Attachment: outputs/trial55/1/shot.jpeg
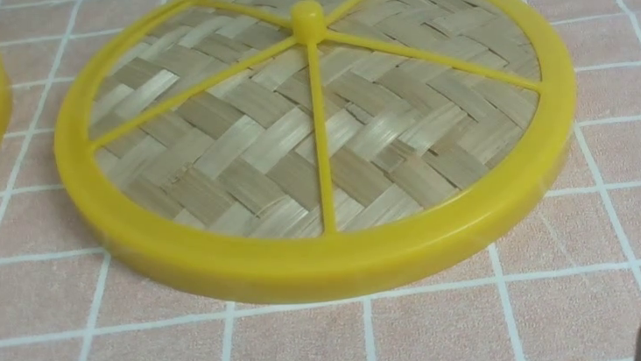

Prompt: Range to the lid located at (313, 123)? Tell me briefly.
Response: Maybe 32.5 cm.

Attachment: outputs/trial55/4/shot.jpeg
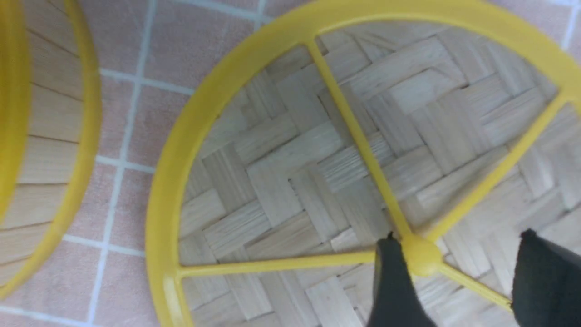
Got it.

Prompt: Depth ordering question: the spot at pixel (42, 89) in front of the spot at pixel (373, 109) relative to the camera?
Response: Yes.

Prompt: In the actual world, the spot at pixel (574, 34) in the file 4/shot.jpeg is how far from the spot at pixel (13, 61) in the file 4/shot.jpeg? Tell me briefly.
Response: Somewhere around 24.8 cm.

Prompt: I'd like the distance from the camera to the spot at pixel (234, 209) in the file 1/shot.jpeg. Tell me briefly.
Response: The camera is 30.3 cm from the spot at pixel (234, 209) in the file 1/shot.jpeg.

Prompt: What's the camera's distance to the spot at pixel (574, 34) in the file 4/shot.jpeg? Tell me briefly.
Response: I'd estimate 20.3 cm.

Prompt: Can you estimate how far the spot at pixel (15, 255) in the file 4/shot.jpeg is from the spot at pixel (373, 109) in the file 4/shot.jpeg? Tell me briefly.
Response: Around 17.4 cm, point to point.

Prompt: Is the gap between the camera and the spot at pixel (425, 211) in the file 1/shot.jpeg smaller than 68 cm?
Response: Yes.

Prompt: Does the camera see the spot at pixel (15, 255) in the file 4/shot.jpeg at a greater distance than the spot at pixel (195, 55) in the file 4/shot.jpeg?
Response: No.

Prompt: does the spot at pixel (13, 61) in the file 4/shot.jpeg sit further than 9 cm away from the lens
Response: Yes.

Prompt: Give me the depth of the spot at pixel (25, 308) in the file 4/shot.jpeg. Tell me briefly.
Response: Maybe 21.1 cm.

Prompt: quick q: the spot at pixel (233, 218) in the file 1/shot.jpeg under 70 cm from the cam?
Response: Yes.

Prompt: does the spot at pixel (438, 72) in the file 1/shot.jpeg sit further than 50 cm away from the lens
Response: No.

